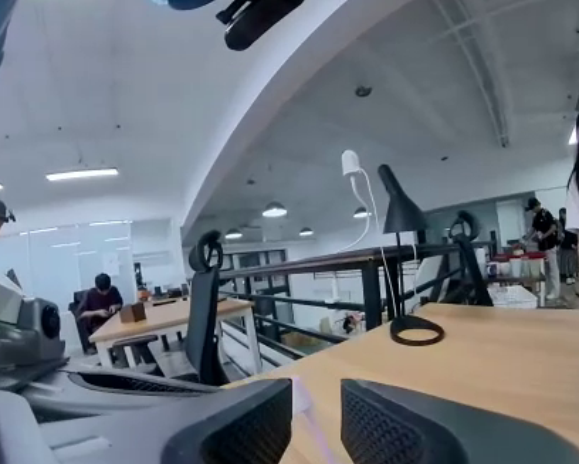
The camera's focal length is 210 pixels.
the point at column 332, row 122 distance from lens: 360 centimetres
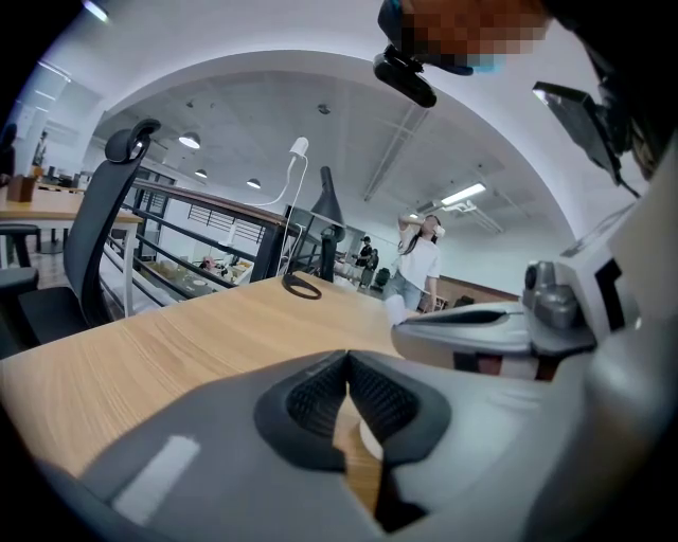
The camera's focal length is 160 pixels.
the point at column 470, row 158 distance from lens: 201 centimetres
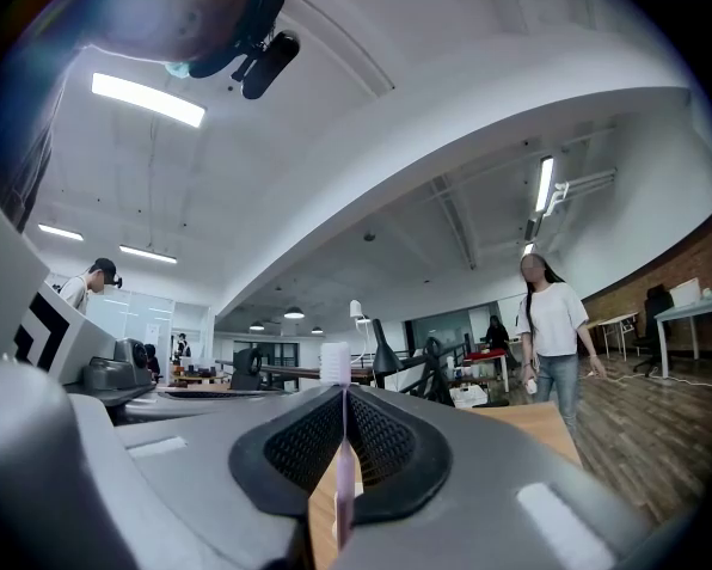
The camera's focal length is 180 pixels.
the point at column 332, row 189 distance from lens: 154 centimetres
